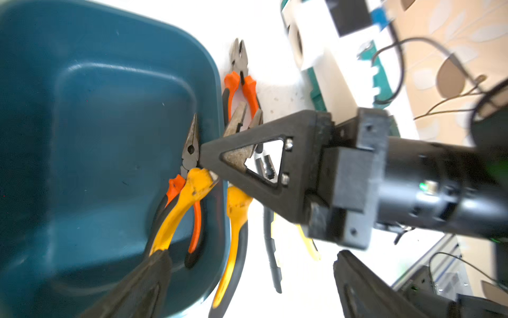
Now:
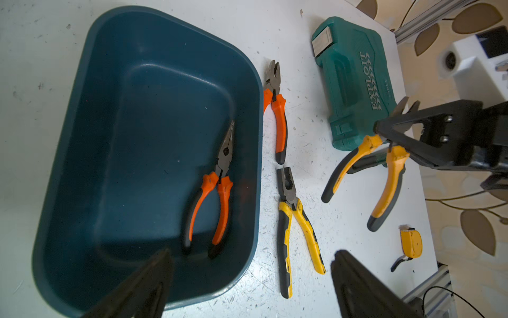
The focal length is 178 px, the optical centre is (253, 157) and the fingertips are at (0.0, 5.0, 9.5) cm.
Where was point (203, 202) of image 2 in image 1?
[171, 210]
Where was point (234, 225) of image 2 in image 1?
[209, 228]
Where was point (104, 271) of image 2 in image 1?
[62, 304]
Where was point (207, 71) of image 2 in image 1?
[158, 62]
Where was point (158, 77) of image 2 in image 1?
[100, 77]
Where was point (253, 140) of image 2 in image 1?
[217, 133]
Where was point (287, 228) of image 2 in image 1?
[272, 220]
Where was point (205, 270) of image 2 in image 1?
[180, 282]
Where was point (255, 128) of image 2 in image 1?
[216, 119]
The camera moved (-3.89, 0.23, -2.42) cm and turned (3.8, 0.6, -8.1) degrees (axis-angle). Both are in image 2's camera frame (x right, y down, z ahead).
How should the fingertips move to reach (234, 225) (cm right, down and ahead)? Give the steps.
In image 1: (209, 228)
Lens distortion: small
Corrected for the turn = (209, 228) rotated by (-3.8, -0.6, 8.1) degrees = (195, 235)
Disparity in x = 195 - 234 = -39 px
Pixels from centre = 195 - 253 = -58 px
Depth = (focal length · move right - pixels from centre · move ahead) / disparity = (178 · (-3.89) - (-58) · (-2.42)) / (-39) = (-692.42 - 140.36) / (-39) = -832.78 / (-39) = 21.4 cm
Right of the camera ≈ -2.2 cm
Down from the camera ≈ 7.6 cm
Offset = (right, down, depth) - fingertips = (-2.2, 7.6, 21.4) - (0.0, 5.0, 9.5) = (-2.2, 2.6, 11.9) cm
Is that point where the fingertips would close? no
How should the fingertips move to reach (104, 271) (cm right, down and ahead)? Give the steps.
In image 1: (62, 304)
Lens distortion: small
Corrected for the turn = (62, 304) rotated by (-3.8, -0.6, 8.1) degrees = (26, 296)
Disparity in x = 26 - 104 = -78 px
Pixels from centre = 26 - 253 = -227 px
Depth = (focal length · move right - pixels from centre · move ahead) / disparity = (178 · (-3.89) - (-227) · (-2.42)) / (-78) = (-692.42 - 549.34) / (-78) = -1241.76 / (-78) = 15.9 cm
Right of the camera ≈ -13.4 cm
Down from the camera ≈ 9.6 cm
Offset = (right, down, depth) - fingertips = (-13.4, 9.6, 15.9) - (0.0, 5.0, 9.5) = (-13.4, 4.6, 6.4) cm
Is that point where the fingertips would close? no
